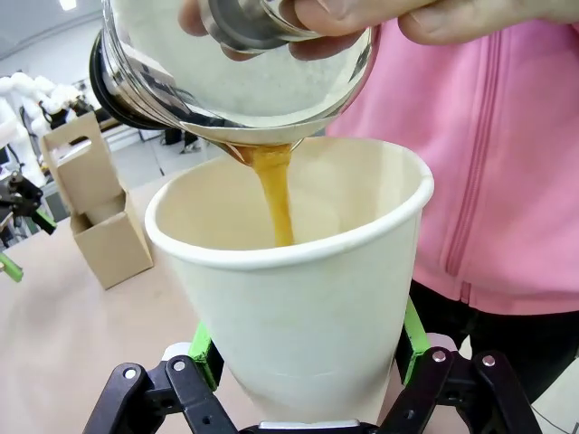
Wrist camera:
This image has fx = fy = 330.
Would you say point (71, 83) or point (77, 395) is farther from the camera? Answer in a sentence. Answer: From the camera's viewpoint, the farther of point (71, 83) and point (77, 395) is point (71, 83).
distance camera point (64, 308)
Give it in cm. Answer in a sentence. Answer: Point (64, 308) is at a depth of 38.2 centimetres.
Based on this photo, what's the distance between point (64, 308) and point (71, 83) (cm)? Answer in a sentence. Answer: From point (64, 308) to point (71, 83) it is 604.5 centimetres.
Compare the depth of point (90, 186) and point (102, 339); which is closer to the camera? Answer in a sentence. Answer: Point (90, 186) and point (102, 339) differ in depth, and the closer of them is point (102, 339).
How much larger is the depth of point (66, 283) than that of point (168, 335) (cm)? Answer in a sentence. Answer: How much farther point (66, 283) is than point (168, 335) from the camera: 11.3 centimetres.
